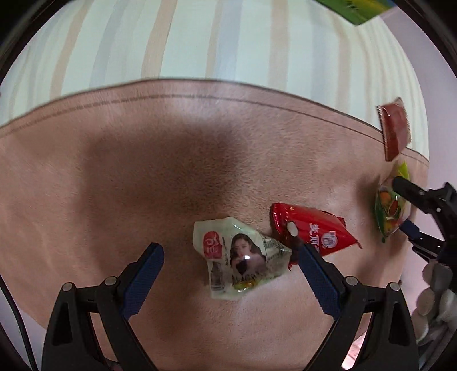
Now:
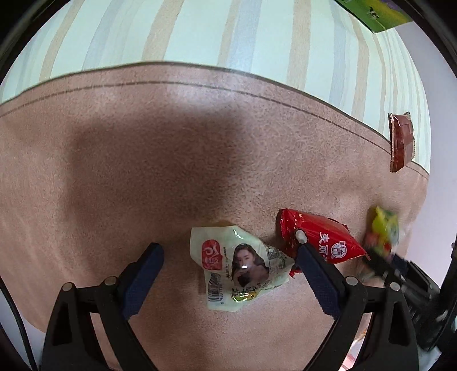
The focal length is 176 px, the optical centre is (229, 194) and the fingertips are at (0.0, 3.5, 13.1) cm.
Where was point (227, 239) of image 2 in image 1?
[225, 230]
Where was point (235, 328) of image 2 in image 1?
[240, 318]
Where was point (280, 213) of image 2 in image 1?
[273, 207]
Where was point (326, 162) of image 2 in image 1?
[316, 154]
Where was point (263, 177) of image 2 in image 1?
[255, 172]
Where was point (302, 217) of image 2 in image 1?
[293, 210]
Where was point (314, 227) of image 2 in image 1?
[305, 218]
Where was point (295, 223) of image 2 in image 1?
[286, 215]
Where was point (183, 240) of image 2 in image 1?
[188, 233]
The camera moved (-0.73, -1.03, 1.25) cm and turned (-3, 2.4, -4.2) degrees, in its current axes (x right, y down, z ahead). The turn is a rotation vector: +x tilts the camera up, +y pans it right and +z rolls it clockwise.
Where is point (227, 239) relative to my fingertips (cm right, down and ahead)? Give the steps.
In image 1: (225, 230)
Lens distortion: small
With the camera's turn undone = (225, 230) rotated by (3, -2.4, 4.2) degrees = (215, 220)
Parallax in y = 220 - 239 = -19 px
Pixels from centre = 220 - 194 = 26 px
Depth = (focal length · move down - pixels from centre · move ahead) / parallax = (176 · (-1.03) - 26 · 1.25) / (-19) = (-181.28 - 32.5) / (-19) = -213.78 / (-19) = 11.3 cm
Right of the camera = (x - centre x) · depth / focal length = (227 - 229) · 11.3 / 176 = -0.1 cm
Down from the camera = (y - centre y) · depth / focal length = (239 - 194) · 11.3 / 176 = 2.9 cm
Offset = (right, down, depth) - fingertips = (-0.1, 2.9, 11.3) - (0.0, 3.5, 13.1) = (-0.1, -0.6, -1.8) cm
Is that point where the fingertips would close? yes
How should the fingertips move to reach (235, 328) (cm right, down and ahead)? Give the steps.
In image 1: (240, 318)
Lens distortion: too large to triangulate
Estimated depth ≈ 14.6 cm
Right of the camera ≈ 0.6 cm
Down from the camera ≈ 14.1 cm
Offset = (right, down, depth) - fingertips = (0.6, 14.1, 14.6) - (0.0, 3.5, 13.1) = (0.6, 10.6, 1.5) cm
Is that point where the fingertips would close? no
